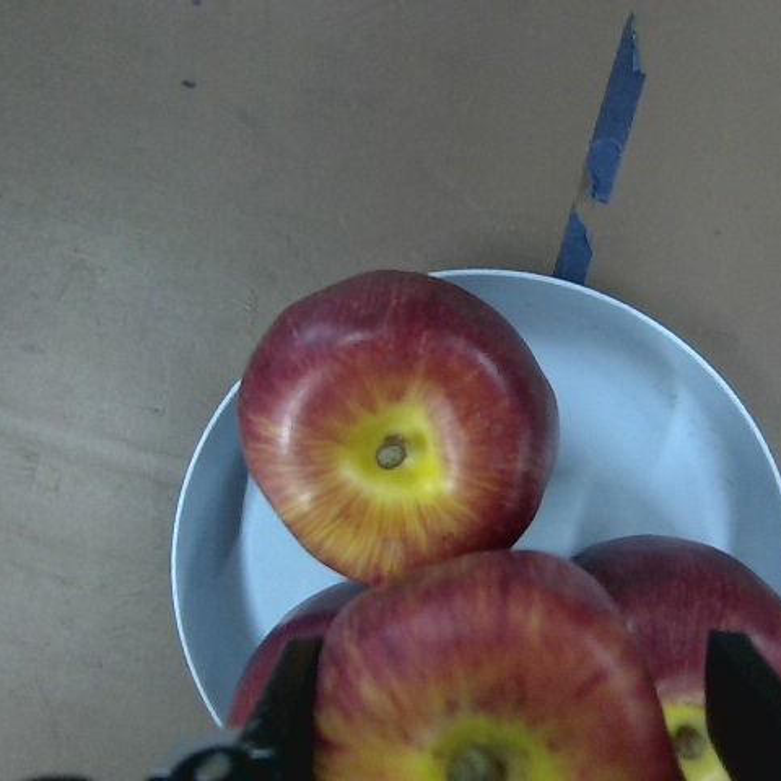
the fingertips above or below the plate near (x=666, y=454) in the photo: below
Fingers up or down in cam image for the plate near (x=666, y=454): up
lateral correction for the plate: right
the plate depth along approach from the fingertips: 3 inches
